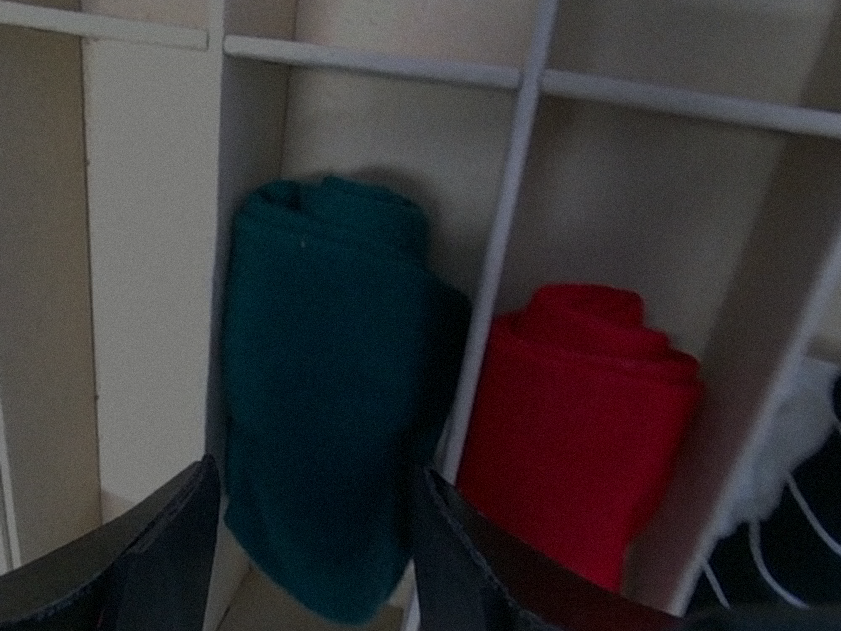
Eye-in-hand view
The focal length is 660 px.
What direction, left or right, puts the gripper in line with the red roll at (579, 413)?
right
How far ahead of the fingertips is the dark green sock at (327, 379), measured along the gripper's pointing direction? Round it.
1 cm
